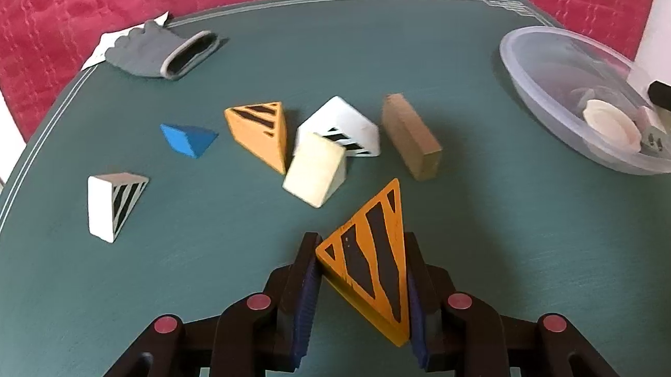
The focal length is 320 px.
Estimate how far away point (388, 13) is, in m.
0.387
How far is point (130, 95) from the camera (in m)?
0.273
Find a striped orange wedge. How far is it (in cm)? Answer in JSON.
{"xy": [373, 273], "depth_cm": 9.3}
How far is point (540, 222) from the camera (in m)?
0.173
